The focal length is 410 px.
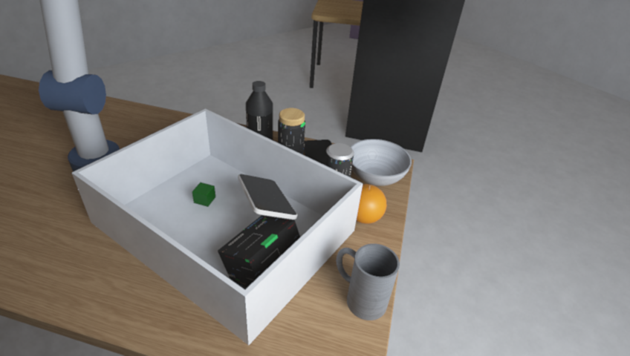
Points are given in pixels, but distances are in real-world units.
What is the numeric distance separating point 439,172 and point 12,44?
2483 millimetres

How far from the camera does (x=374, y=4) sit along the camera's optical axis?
1757mm

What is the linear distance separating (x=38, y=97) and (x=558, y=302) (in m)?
1.79

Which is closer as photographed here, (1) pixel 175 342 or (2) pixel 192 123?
(1) pixel 175 342

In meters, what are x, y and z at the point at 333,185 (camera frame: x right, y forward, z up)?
(0.034, 0.755, -0.013)

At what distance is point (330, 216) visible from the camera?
65.8cm

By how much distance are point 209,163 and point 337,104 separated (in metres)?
1.66

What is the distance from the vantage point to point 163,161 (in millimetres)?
840

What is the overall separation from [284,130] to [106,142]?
0.39 metres

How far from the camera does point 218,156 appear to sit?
36.92 inches

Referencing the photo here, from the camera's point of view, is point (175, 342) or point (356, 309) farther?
point (356, 309)

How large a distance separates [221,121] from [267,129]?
12.3 centimetres

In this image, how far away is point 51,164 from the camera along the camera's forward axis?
0.89 metres

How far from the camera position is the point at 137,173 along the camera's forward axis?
0.80 meters

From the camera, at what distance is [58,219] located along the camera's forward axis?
76.5 centimetres

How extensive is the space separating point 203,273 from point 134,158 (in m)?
0.33

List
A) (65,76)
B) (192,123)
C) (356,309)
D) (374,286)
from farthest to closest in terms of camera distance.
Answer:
(192,123) → (65,76) → (356,309) → (374,286)

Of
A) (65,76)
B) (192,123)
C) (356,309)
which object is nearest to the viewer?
(356,309)

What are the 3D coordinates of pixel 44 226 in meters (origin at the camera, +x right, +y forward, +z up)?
(-0.500, 0.750, -0.090)

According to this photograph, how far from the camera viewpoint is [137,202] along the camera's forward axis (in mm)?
810

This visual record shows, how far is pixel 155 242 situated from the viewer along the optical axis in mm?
617

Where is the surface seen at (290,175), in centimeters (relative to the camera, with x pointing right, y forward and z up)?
(-4.9, 81.5, 0.5)
